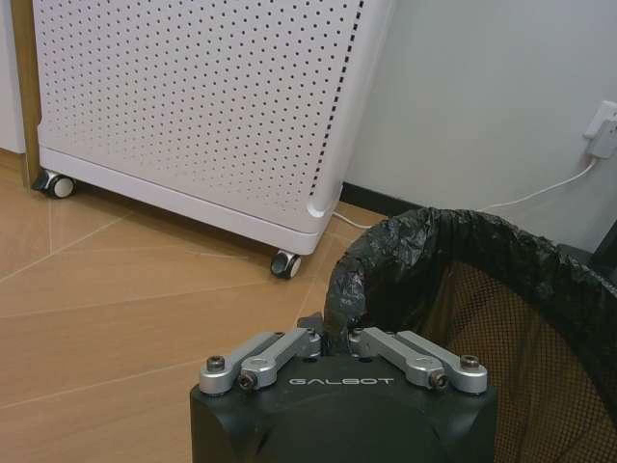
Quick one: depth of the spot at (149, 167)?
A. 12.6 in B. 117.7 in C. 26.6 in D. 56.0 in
C.
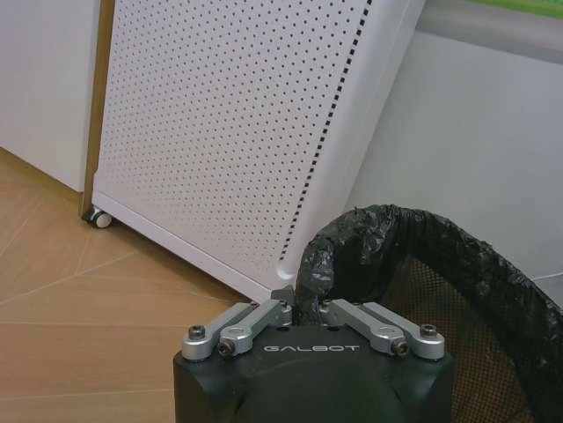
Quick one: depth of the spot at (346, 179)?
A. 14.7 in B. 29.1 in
B.
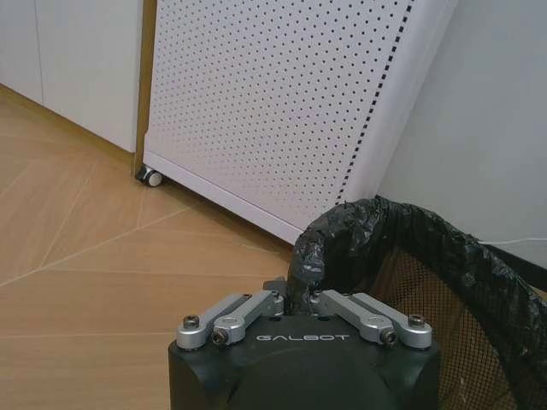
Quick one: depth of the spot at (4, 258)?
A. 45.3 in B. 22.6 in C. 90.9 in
B.
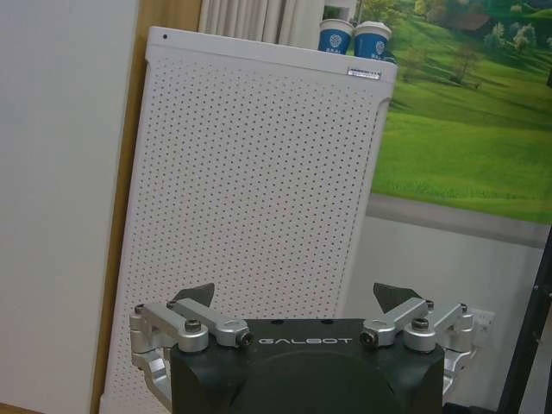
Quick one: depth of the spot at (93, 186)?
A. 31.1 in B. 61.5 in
A.
